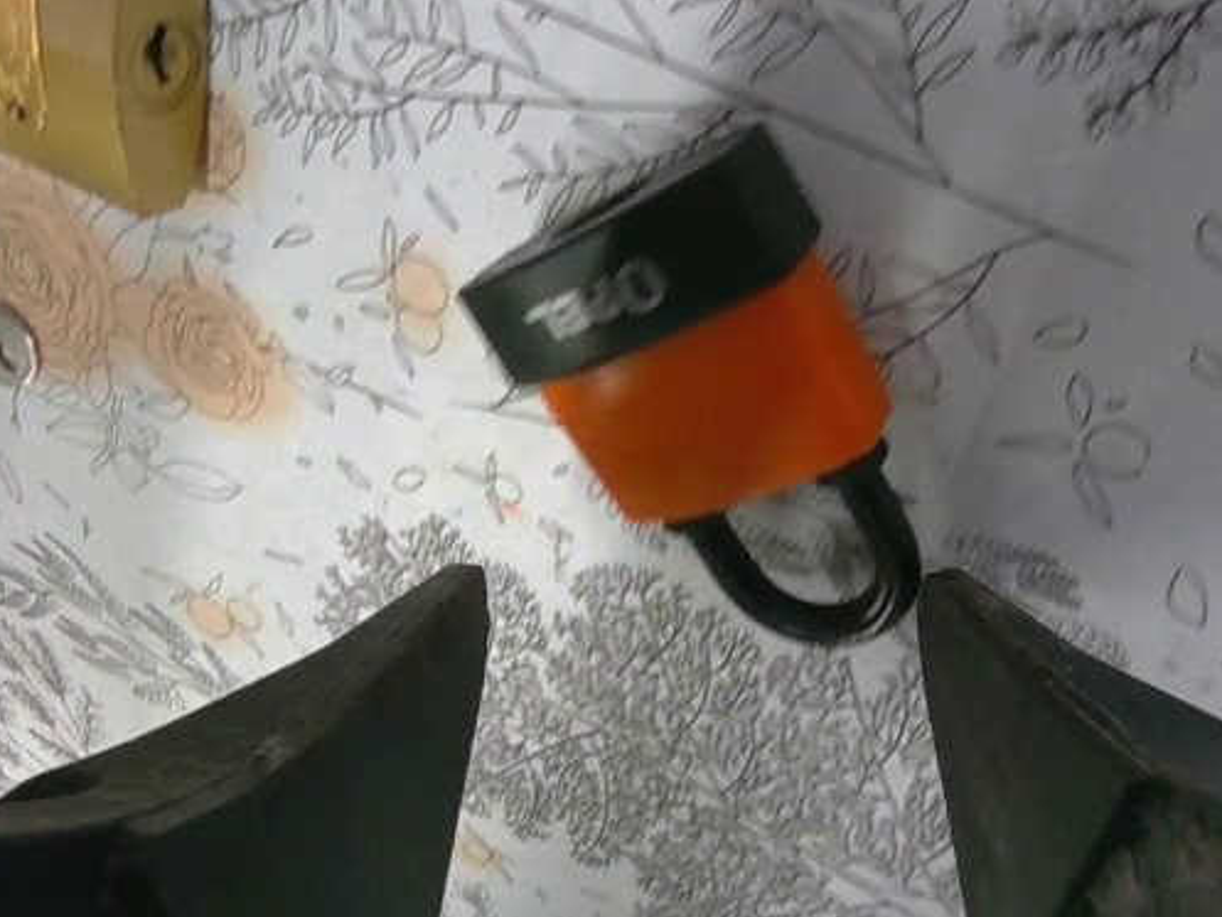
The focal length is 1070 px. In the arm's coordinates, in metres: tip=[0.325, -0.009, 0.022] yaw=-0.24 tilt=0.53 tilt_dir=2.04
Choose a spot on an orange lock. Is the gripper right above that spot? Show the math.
Orange lock: pixel (665, 310)
Where the gripper would land: (726, 551)
Gap right in the picture ≈ -0.002 m
Gap up in the picture ≈ 0.043 m
Picture right, in the arm's axes = (cos(yaw), sin(yaw)) = (cos(-0.24), sin(-0.24)) = (0.971, -0.238)
Picture up, in the arm's axes = (-sin(yaw), cos(yaw)) = (0.238, 0.971)
Move = gap right * picture right + gap up * picture up = -0.002 * (0.971, -0.238) + 0.043 * (0.238, 0.971) = (0.008, 0.042) m
Goal = tip + move = (0.325, -0.009) + (0.008, 0.042) = (0.333, 0.033) m
Length of the move = sqrt(0.008^2 + 0.042^2) = 0.043 m
Lined up (within 0.02 m)? 0.043 >= 0.02, so no
